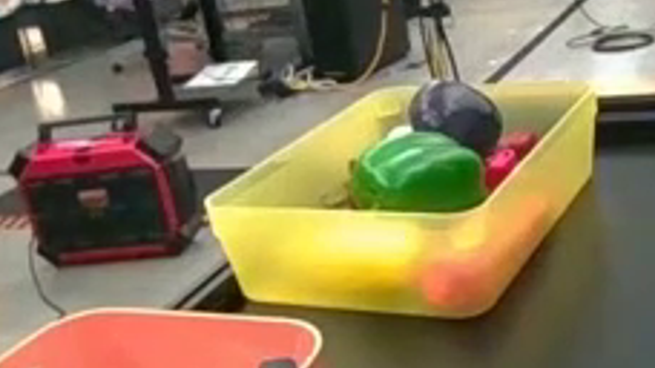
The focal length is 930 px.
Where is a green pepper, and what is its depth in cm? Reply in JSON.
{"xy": [415, 171], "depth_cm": 57.1}
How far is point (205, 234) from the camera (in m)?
3.104
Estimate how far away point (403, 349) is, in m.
0.500
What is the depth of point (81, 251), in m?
3.017
